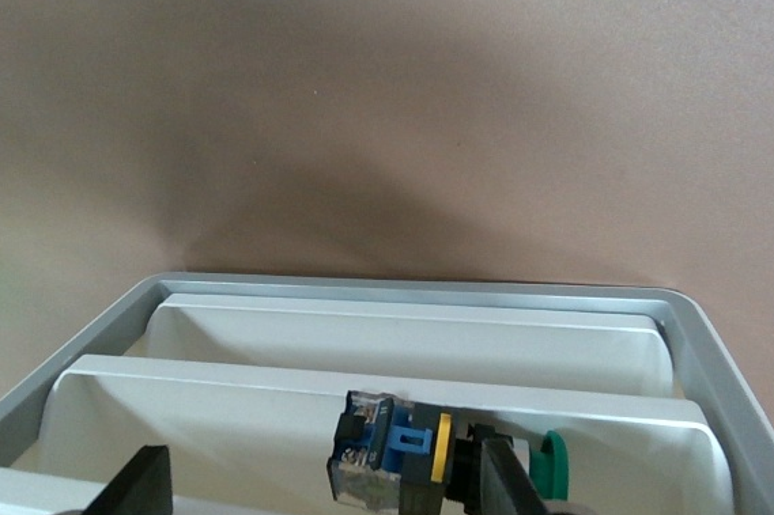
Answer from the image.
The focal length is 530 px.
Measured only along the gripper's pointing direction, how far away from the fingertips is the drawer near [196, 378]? The forward offset of the drawer near [196, 378] from the gripper's fingertips along the tool axis is 4.9 centimeters.
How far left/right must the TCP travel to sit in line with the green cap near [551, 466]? The left/right gap between the gripper fingers and the green cap near [551, 466] measures 7.1 centimeters to the right.
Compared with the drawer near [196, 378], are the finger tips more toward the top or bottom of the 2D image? The finger tips are nearer the bottom of the 2D image than the drawer near [196, 378].
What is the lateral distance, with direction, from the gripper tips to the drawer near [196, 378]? To be in line with the drawer near [196, 378], the fingertips should slide 5.7 centimeters to the left.
